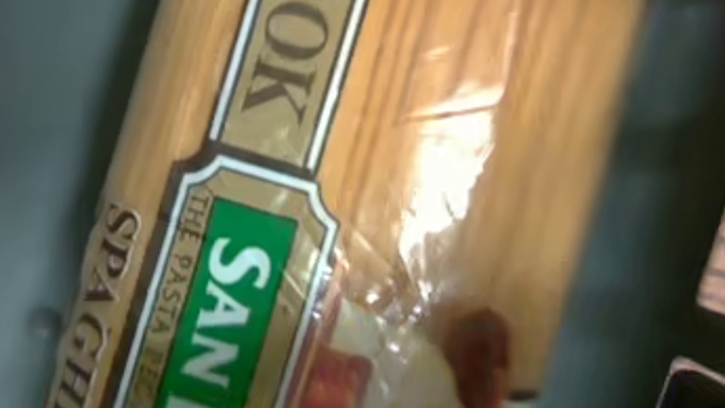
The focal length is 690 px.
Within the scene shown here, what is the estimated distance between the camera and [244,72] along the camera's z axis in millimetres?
93

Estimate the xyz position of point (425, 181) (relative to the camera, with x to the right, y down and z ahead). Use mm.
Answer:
(9, -3, 99)

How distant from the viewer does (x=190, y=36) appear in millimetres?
95

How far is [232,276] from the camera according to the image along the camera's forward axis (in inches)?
3.71

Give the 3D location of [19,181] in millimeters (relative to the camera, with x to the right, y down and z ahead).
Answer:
(-64, -4, 121)

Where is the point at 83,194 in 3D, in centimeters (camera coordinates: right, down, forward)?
(-5.3, -0.2, 12.4)

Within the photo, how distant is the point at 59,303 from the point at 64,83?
0.042m

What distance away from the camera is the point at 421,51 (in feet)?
0.319

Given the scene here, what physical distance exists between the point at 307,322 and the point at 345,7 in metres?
0.044

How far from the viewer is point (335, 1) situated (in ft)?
0.308

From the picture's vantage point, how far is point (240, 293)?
0.095m

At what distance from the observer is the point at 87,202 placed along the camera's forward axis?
0.407ft

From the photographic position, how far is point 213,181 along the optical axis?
0.304ft

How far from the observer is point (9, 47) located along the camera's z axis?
117mm

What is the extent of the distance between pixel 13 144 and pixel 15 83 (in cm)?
1.1
